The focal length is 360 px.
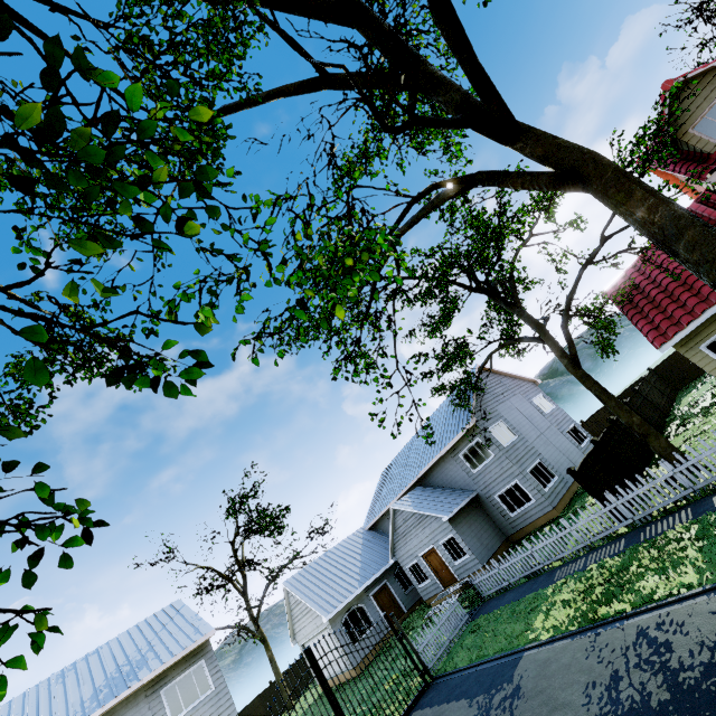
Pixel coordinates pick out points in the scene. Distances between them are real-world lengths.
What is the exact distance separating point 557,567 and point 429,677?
20.1 ft

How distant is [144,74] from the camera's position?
6.23m

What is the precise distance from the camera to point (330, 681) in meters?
22.7

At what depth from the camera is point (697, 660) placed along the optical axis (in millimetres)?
5820

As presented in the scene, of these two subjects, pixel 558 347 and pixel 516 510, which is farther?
pixel 516 510

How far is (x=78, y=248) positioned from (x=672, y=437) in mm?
21471

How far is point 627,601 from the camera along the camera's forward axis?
8508 mm

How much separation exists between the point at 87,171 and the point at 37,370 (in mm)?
846

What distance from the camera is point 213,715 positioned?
1666 cm

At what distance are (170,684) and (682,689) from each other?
67.3 ft

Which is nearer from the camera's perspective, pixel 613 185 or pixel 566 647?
pixel 613 185

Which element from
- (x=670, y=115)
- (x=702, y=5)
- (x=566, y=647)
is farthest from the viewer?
(x=702, y=5)

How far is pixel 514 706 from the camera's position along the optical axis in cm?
823

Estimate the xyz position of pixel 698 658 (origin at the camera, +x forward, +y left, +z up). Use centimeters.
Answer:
(584, -556, -490)

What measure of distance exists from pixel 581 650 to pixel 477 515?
44.1 ft

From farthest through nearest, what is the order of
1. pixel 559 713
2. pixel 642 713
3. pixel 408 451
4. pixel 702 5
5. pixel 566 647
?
1. pixel 408 451
2. pixel 702 5
3. pixel 566 647
4. pixel 559 713
5. pixel 642 713

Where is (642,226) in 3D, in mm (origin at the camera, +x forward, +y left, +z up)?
(7648, -6083, 2808)

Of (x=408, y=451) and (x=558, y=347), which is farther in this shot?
(x=408, y=451)

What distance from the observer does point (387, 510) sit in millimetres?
27938

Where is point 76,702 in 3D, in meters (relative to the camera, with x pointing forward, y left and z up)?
(15.97, 12.55, -15.34)

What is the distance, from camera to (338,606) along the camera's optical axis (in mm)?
21812

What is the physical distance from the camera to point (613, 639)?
777 centimetres

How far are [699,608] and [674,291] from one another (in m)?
12.1
